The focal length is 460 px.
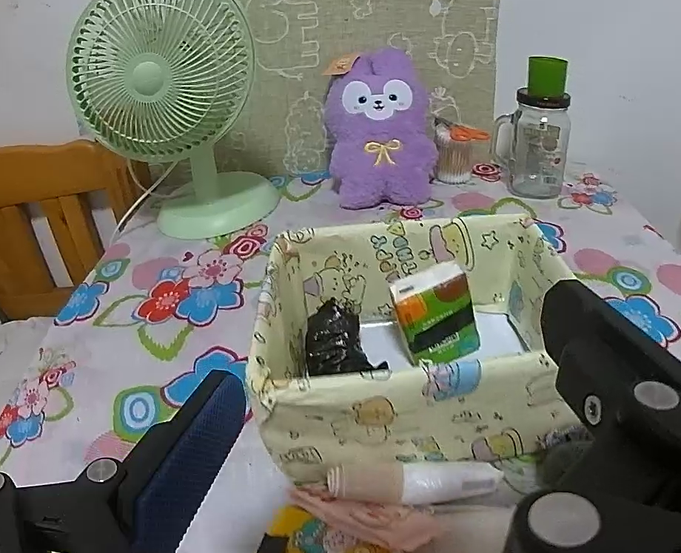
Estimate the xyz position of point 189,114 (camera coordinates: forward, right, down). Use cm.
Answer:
(44.5, -16.6, -16.5)

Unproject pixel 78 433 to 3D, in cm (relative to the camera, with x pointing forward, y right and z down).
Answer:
(31.5, -22.1, 12.9)

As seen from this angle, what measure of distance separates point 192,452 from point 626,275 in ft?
1.507

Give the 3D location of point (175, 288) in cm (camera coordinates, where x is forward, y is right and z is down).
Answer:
(47.4, -18.0, 1.5)

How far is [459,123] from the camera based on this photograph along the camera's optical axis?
660 millimetres

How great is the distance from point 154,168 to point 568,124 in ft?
2.084

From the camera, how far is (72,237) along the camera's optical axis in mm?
743

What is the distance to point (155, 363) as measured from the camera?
14.91 inches

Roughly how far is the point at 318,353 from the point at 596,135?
62.7 cm

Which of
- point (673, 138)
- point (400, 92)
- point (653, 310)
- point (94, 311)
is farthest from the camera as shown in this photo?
point (673, 138)

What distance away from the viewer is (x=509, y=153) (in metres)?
0.572

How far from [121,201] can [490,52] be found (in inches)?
24.96

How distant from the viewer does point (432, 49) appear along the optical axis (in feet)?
1.963

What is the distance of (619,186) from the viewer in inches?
27.78

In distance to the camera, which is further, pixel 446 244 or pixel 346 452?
pixel 446 244

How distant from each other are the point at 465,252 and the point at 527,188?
0.280 metres

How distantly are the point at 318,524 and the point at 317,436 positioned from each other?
1.96 inches

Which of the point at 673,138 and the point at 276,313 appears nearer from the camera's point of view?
the point at 276,313

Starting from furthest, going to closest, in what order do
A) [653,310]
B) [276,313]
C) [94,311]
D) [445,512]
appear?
[94,311] → [653,310] → [276,313] → [445,512]

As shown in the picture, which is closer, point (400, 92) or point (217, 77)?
point (217, 77)

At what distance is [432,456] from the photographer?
25.2 centimetres

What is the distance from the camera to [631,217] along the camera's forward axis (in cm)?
50.6

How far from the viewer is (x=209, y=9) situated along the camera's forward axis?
1.270 ft
